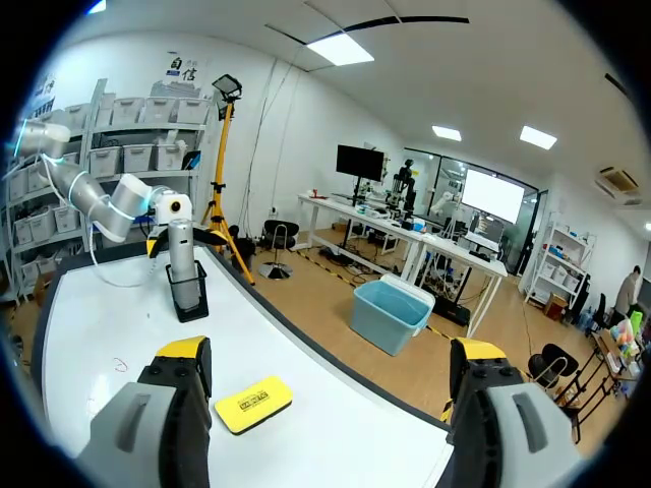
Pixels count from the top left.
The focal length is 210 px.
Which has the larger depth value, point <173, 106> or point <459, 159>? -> Point <459, 159>
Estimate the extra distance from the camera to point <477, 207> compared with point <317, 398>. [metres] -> Approx. 1.38m
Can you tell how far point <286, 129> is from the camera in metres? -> Approx. 2.63m
